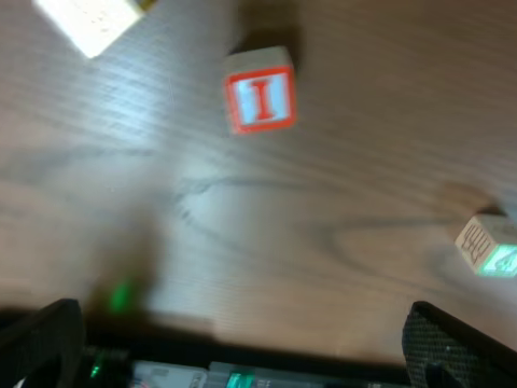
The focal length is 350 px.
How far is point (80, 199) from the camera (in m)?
0.23
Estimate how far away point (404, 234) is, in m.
0.26
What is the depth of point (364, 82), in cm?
18.7
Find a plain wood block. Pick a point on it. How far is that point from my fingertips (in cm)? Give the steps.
Where the fingertips would meet: at (237, 318), depth ≈ 9.5 cm
Plain wood block: at (498, 248), depth ≈ 22.3 cm
Forward = object depth - fingertip depth = 22.3 - 9.5 = 12.8 cm
Right of the fingertips ≈ 16.6 cm
Down from the fingertips ≈ 0.1 cm
Total distance = √(forward² + right² + down²) = √(12.8² + 16.6² + 0.1²) = 21.0 cm
